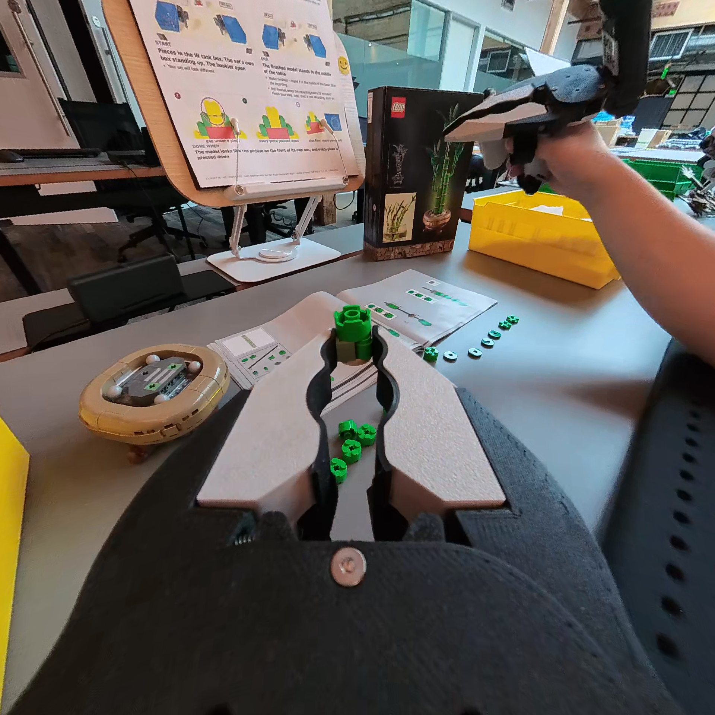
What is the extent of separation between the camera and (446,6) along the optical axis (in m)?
4.652

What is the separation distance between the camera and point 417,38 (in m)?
4.654

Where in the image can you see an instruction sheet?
(247, 97)

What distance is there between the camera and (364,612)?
4.5cm

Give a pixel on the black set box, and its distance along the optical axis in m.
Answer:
(414,174), 0.533 m

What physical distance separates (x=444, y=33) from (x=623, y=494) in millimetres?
7289

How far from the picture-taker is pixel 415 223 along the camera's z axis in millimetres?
586

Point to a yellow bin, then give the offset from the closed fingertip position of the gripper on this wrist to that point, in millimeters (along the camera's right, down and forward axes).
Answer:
(537, 236), offset (332, -208, 398)

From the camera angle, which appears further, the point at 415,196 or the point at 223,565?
the point at 415,196

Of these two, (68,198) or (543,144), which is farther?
(68,198)

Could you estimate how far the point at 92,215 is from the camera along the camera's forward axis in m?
3.178

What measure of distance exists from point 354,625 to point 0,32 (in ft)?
14.760

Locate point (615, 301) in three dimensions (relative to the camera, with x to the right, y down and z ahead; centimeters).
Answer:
(42.4, -9.3, 49.3)

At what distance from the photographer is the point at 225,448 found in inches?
2.98

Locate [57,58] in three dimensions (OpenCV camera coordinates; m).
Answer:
(-2.746, -2.739, 2.749)

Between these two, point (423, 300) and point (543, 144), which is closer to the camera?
point (543, 144)

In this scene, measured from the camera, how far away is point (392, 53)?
14.753 ft

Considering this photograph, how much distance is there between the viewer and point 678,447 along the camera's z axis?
236 millimetres

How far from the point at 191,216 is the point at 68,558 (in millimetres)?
3923

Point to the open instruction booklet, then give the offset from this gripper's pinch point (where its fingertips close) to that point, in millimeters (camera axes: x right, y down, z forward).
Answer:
(418, 305), offset (92, -64, 302)

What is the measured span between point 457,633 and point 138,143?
10.422ft
